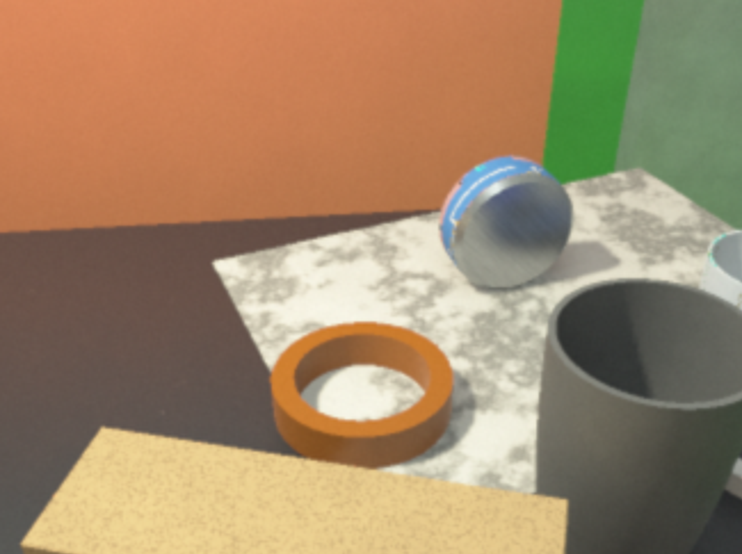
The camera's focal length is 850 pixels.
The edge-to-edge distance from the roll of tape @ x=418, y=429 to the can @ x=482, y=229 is 2.9 inches.
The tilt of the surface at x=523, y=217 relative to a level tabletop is 90°.
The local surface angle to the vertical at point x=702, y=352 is 1°.
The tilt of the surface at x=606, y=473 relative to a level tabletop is 88°.
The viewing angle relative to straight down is 57°.
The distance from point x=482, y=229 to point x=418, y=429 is 6.3 inches.
